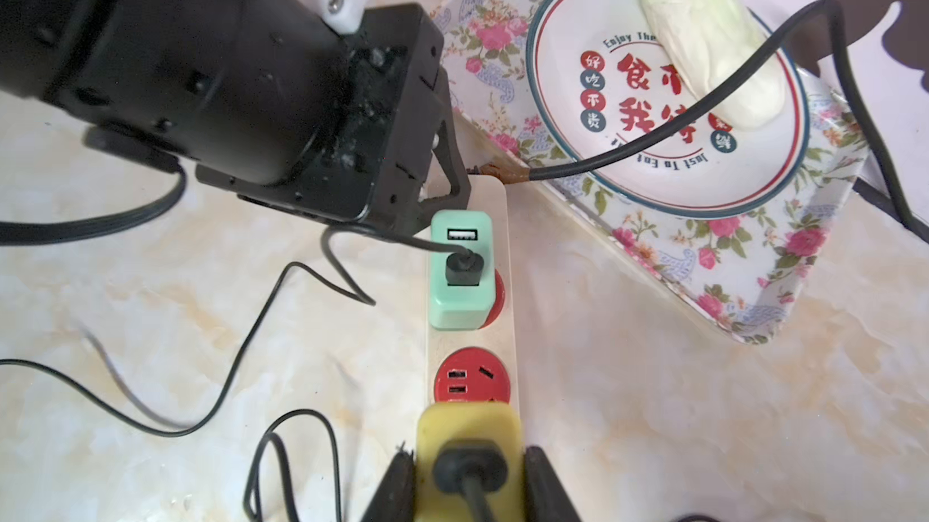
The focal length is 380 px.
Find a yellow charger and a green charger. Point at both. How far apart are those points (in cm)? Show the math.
Yellow charger: at (441, 517), depth ≈ 7.9 cm
Green charger: at (458, 313), depth ≈ 15.8 cm
Offset across the image ≈ 2.9 cm
Depth offset = 15.8 - 7.9 = 7.9 cm
Straight-line distance = sqrt(offset across the image^2 + depth offset^2) = sqrt(2.9^2 + 7.9^2) = 8.4 cm
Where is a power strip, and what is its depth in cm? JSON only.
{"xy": [505, 330], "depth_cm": 19.4}
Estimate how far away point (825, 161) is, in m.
0.28
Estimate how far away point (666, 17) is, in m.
0.27
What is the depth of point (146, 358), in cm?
20.3
